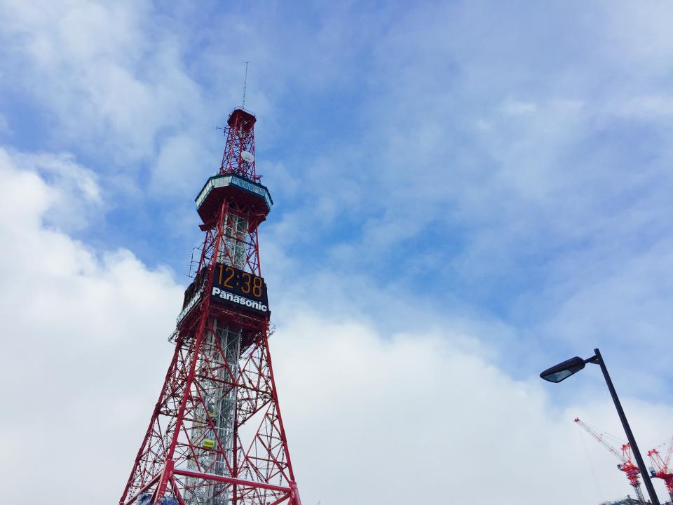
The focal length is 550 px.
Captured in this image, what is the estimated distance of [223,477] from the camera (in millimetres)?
50906

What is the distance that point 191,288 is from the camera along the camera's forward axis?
69.9 meters

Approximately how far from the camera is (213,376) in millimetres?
61969

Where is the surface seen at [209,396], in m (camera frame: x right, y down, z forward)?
(-14.16, 16.12, 61.50)

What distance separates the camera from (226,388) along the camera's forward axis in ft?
206

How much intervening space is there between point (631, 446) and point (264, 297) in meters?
56.8

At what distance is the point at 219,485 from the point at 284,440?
8037mm

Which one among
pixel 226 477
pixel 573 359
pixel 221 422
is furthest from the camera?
pixel 221 422

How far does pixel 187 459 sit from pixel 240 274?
22.9 meters

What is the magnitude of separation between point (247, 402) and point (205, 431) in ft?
19.2

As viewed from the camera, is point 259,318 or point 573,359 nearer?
point 573,359

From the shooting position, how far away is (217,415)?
61062mm

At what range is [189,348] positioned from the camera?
64.9 m

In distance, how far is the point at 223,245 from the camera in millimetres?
73812

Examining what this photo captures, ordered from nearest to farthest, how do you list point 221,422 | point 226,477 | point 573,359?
1. point 573,359
2. point 226,477
3. point 221,422

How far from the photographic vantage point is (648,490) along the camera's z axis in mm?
13461

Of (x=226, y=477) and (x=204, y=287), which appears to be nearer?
(x=226, y=477)

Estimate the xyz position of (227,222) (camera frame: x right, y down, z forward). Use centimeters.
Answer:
(-1542, -422, 7775)

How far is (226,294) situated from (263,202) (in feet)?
60.9

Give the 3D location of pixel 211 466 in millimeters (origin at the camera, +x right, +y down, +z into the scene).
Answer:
(-13021, 22286, 57188)

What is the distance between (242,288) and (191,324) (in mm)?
7432

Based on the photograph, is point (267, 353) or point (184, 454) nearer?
point (184, 454)

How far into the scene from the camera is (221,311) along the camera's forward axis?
212ft
